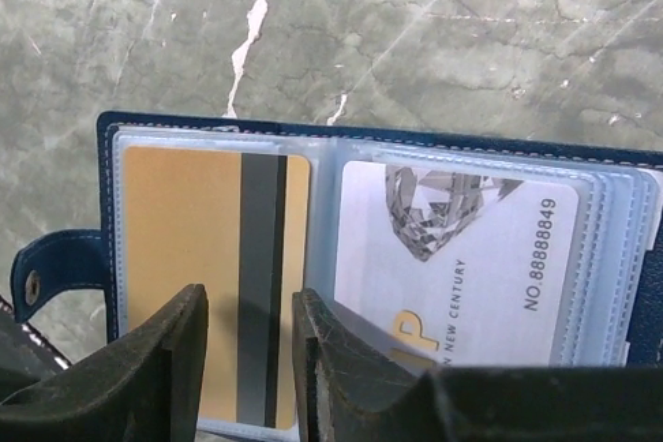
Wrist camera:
(1) Compute the distance along the gripper's forward axis from the finger tips to the tan-gold credit card at pixel [214, 220].
a: 3.2 centimetres
b: 5.2 centimetres
c: 1.9 centimetres
Solution: c
(2) Say how far the tool tip is from the white credit card at pixel [452, 263].
a: 5.3 centimetres
b: 10.9 centimetres
c: 1.3 centimetres
d: 2.6 centimetres
Solution: a
(3) Need to know: does aligning with the card holder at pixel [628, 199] require a leftward move of the jaws?
a: Yes
b: No
Solution: b
(4) In image terms, is the tan-gold credit card at pixel [214, 220] left of the end effector?
a: No
b: Yes
Solution: b
(5) In this picture, how far from the camera is the card holder?
a: 22.9 centimetres
b: 109.4 centimetres
c: 10.5 centimetres
d: 50.0 centimetres
Solution: c
